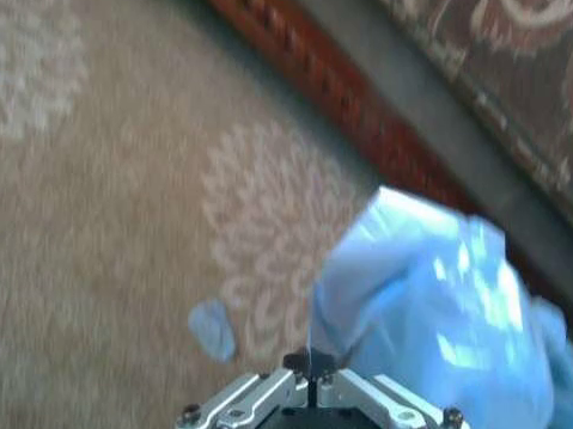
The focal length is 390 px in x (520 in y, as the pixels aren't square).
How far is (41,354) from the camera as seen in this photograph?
321 mm

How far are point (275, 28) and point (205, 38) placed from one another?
160mm

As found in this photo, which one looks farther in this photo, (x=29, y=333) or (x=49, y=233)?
(x=49, y=233)

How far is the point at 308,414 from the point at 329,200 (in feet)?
1.923

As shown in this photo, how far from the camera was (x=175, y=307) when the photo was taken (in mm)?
417

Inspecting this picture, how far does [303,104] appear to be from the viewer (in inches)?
32.10

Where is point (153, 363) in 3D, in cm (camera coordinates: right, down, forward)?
(-12.9, 10.9, 37.4)

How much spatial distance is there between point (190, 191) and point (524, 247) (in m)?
0.660

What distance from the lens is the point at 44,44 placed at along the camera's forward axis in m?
0.478

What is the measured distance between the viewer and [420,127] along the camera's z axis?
2.252 ft

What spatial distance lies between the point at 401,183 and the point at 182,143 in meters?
0.399

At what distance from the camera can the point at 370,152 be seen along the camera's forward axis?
701 millimetres

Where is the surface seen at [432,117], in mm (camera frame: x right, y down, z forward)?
(252, -126, 676)

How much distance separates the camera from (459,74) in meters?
0.557

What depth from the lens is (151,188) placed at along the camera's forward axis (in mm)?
474

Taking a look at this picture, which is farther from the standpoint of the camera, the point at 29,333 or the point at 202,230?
the point at 202,230

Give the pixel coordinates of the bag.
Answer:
[439,339]

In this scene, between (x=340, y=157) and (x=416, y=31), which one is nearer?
(x=416, y=31)
